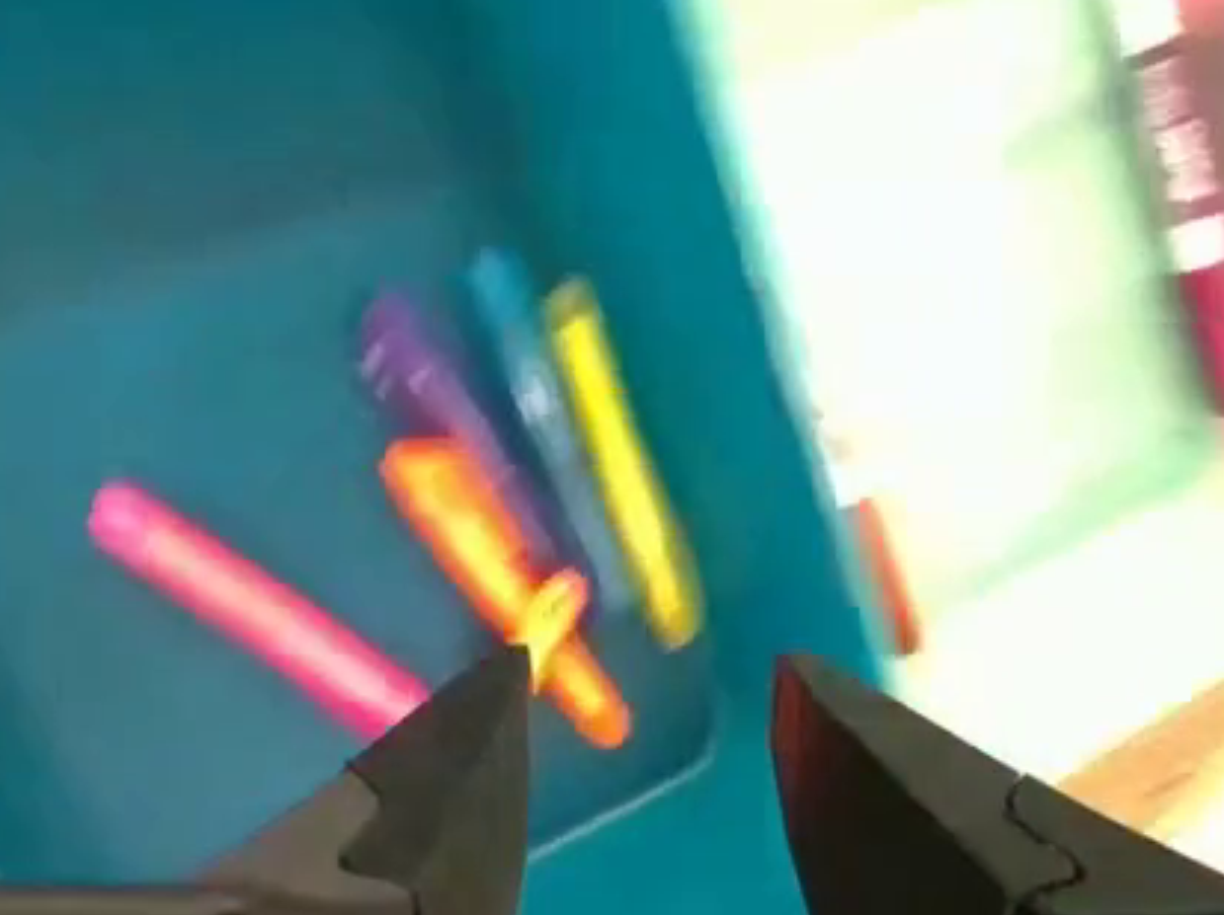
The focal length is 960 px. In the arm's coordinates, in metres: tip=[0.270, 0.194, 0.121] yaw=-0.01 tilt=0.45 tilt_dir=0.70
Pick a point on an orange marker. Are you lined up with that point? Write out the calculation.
Orange marker: pixel (440, 490)
Going straight down, the gripper lands at: (451, 586)
Offset right in the image ~ -0.005 m
Offset up in the image ~ 0.022 m
Image right, in the arm's axes = (cos(yaw), sin(yaw)) = (cos(-0.01), sin(-0.01)) = (1.000, -0.010)
Image up, in the arm's axes = (-sin(yaw), cos(yaw)) = (0.010, 1.000)
Move = offset right * image right + offset up * image up = -0.005 * (1.000, -0.010) + 0.022 * (0.010, 1.000) = (-0.005, 0.022) m
Goal = tip + move = (0.270, 0.194) + (-0.005, 0.022) = (0.265, 0.216) m
Distance to move = sqrt((-0.005)**2 + 0.022**2) = 0.023 m
Lined up (within 0.02 m)? 0.023 >= 0.02, so no
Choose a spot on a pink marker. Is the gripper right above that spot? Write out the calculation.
Pink marker: pixel (368, 691)
Going straight down, the gripper lands at: (451, 586)
Offset right in the image ~ -0.021 m
Offset up in the image ~ -0.021 m
Image right, in the arm's axes = (cos(yaw), sin(yaw)) = (cos(-0.01), sin(-0.01)) = (1.000, -0.010)
Image up, in the arm's axes = (-sin(yaw), cos(yaw)) = (0.010, 1.000)
Move = offset right * image right + offset up * image up = -0.021 * (1.000, -0.010) + (-0.021) * (0.010, 1.000) = (-0.021, -0.021) m
Goal = tip + move = (0.270, 0.194) + (-0.021, -0.021) = (0.249, 0.173) m
Distance to move = sqrt((-0.021)**2 + (-0.021)**2) = 0.030 m
Lined up (within 0.02 m)? 0.030 >= 0.02, so no
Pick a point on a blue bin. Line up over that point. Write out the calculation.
Blue bin: pixel (25, 217)
Going straight down, the gripper lands at: (451, 586)
Offset right in the image ~ -0.084 m
Offset up in the image ~ 0.076 m
Image right, in the arm's axes = (cos(yaw), sin(yaw)) = (cos(-0.01), sin(-0.01)) = (1.000, -0.010)
Image up, in the arm's axes = (-sin(yaw), cos(yaw)) = (0.010, 1.000)
Move = offset right * image right + offset up * image up = -0.084 * (1.000, -0.010) + 0.076 * (0.010, 1.000) = (-0.083, 0.077) m
Goal = tip + move = (0.270, 0.194) + (-0.083, 0.077) = (0.187, 0.271) m
Distance to move = sqrt((-0.083)**2 + 0.077**2) = 0.113 m
Lined up to begin with (within 0.02 m)? 0.113 >= 0.02, so no
